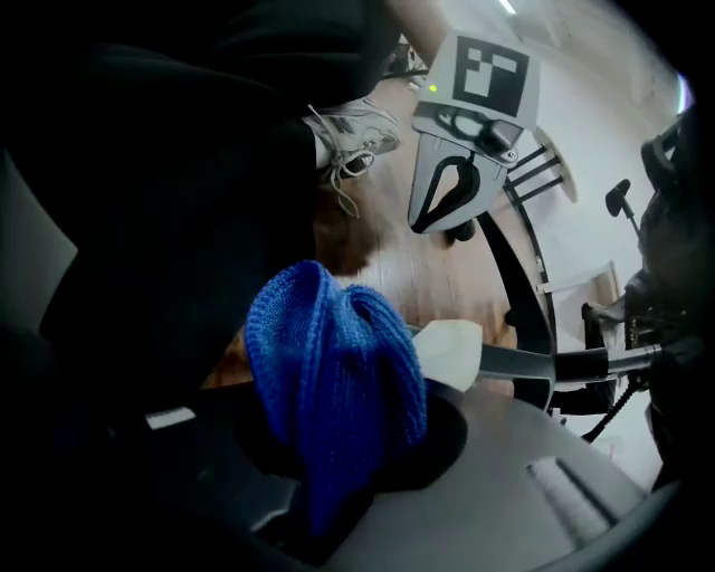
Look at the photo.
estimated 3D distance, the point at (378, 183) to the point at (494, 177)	21.1 centimeters
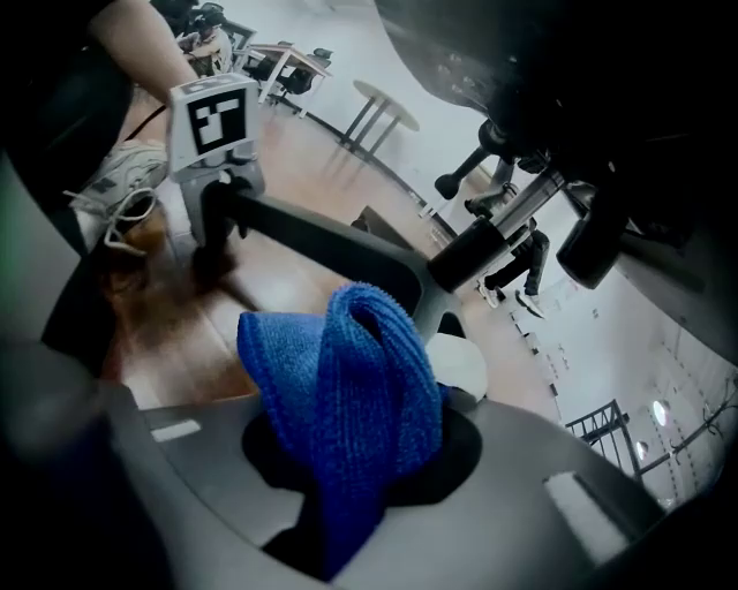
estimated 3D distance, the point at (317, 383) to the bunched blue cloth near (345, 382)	1.2 centimeters
